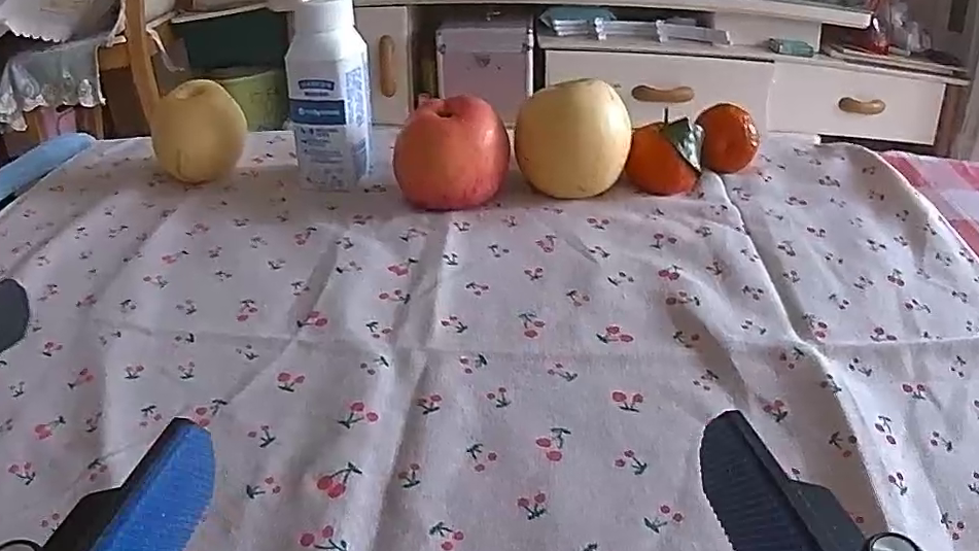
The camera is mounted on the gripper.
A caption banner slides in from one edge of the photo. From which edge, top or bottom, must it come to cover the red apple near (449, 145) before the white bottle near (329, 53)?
bottom
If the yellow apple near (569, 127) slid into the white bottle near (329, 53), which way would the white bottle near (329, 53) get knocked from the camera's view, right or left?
left
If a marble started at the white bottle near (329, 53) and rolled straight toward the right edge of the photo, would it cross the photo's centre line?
yes
